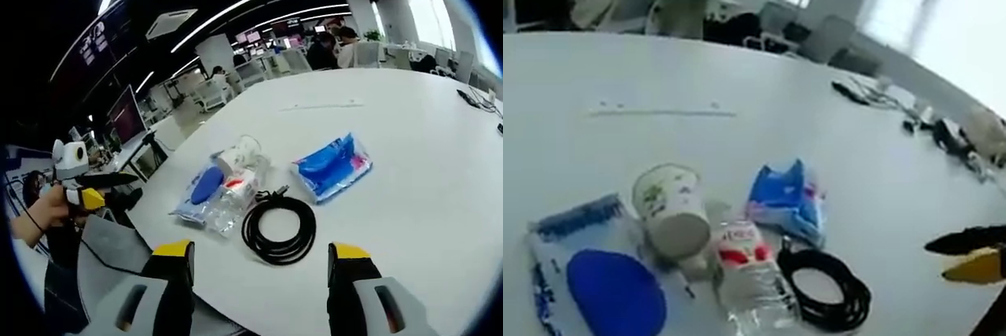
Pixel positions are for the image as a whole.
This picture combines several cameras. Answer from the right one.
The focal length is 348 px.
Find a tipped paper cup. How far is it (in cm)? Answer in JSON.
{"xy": [672, 210], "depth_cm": 30.0}
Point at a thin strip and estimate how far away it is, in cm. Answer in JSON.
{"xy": [664, 108], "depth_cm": 61.1}
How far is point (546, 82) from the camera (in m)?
0.577
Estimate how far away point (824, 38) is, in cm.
207.5
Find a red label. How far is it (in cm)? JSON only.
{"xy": [741, 251], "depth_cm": 30.6}
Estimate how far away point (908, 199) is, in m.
0.634
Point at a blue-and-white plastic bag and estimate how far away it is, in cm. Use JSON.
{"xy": [621, 303], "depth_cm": 27.3}
